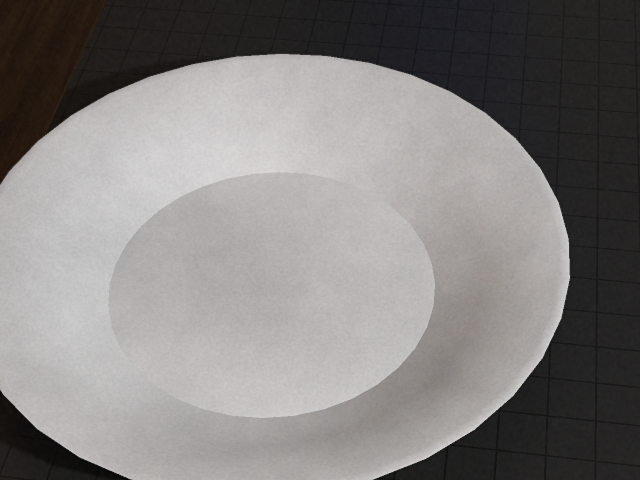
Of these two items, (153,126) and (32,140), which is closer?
(153,126)

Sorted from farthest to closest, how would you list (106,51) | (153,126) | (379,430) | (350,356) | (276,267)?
(106,51) > (153,126) > (276,267) > (350,356) > (379,430)

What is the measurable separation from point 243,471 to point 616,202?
165 millimetres

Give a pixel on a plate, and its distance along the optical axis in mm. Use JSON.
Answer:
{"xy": [274, 272], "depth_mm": 396}

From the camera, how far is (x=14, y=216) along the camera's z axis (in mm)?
394

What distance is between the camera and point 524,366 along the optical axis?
0.34 metres

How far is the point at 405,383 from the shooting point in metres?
0.36

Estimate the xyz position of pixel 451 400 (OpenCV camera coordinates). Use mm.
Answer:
(36, 43, 344)

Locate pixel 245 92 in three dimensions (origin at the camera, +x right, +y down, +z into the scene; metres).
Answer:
(-0.026, -0.051, 0.436)

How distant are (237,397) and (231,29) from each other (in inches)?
7.04

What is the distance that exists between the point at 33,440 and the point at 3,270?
5.3 cm

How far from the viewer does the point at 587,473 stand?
0.35 metres

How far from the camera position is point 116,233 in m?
0.41

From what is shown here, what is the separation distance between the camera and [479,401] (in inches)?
13.30

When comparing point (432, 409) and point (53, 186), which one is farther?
point (53, 186)

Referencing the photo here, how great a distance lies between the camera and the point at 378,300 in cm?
38.7

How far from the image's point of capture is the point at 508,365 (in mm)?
347

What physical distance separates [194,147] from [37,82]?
424mm
